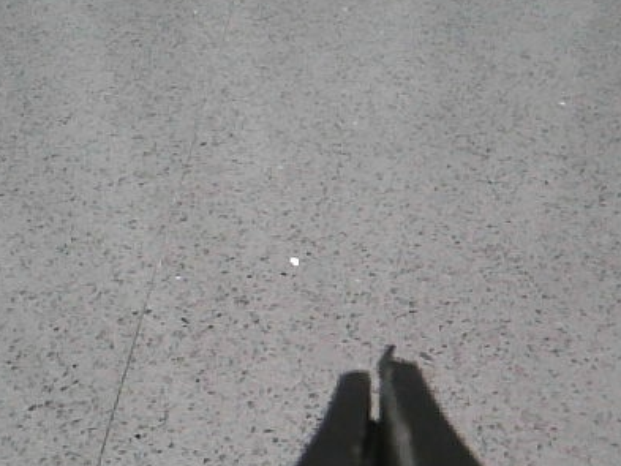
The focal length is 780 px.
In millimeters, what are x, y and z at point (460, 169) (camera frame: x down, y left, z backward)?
(-34, -82, -418)

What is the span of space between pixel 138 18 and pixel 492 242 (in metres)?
0.318

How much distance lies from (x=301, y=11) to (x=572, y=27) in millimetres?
193

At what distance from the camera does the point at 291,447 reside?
0.972ft

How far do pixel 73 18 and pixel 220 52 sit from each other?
0.381 ft

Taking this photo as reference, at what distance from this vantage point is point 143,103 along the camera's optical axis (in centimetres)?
47.5

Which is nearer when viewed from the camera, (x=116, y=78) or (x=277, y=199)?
(x=277, y=199)

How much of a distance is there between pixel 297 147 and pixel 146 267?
0.115 metres

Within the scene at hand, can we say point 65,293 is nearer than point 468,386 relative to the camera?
No

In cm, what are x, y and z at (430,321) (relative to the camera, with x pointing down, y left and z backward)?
(3.9, -5.3, -33.9)

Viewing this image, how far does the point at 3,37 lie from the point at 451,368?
39.0cm

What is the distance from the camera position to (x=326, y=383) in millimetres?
318

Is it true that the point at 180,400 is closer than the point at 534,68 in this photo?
Yes

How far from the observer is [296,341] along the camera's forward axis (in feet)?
1.096

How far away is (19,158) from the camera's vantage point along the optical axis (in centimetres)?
43.6

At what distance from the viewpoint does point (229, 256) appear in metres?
0.374

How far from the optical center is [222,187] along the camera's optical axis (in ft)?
1.352

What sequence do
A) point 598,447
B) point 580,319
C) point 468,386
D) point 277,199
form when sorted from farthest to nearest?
1. point 277,199
2. point 580,319
3. point 468,386
4. point 598,447

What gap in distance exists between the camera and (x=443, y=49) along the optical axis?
51.6 centimetres

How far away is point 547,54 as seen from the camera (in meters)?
0.508

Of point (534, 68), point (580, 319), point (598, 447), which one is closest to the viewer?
point (598, 447)

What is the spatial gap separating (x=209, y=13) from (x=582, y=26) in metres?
0.265

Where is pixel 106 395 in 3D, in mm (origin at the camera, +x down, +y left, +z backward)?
(64, 80, -317)
